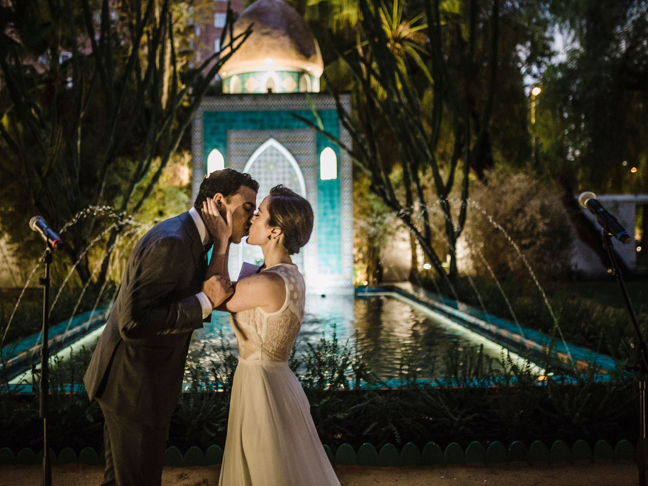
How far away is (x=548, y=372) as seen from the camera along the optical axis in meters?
4.94

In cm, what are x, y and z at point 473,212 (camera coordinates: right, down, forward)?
(377, -76, 1653)

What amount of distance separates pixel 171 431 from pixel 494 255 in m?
12.7

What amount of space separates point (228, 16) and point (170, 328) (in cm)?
1162

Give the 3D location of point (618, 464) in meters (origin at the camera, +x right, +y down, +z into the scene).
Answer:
(1.94, 1.46, 4.33)

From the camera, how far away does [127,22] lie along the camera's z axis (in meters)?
20.6

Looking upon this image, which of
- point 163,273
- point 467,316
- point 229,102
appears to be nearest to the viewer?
point 163,273

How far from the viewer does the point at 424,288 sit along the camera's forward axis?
50.0 feet

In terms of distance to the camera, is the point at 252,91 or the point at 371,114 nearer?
the point at 371,114

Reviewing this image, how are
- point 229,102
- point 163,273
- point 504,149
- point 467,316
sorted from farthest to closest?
point 504,149, point 229,102, point 467,316, point 163,273

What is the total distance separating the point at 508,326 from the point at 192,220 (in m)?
6.90

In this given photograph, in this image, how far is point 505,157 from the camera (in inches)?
810

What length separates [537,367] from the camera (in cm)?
695

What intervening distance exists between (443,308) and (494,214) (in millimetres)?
5345

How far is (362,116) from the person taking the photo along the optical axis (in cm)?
1423

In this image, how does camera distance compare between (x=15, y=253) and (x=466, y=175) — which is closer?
(x=466, y=175)

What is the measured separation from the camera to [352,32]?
22540 millimetres

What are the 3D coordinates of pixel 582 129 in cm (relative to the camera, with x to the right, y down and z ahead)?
(642, -283, 1634)

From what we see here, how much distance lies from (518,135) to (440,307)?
402 inches

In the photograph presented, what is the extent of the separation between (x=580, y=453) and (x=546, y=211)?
41.6ft

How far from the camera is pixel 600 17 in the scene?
14.8 metres

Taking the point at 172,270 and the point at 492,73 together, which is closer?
the point at 172,270

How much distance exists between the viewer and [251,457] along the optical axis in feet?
9.61
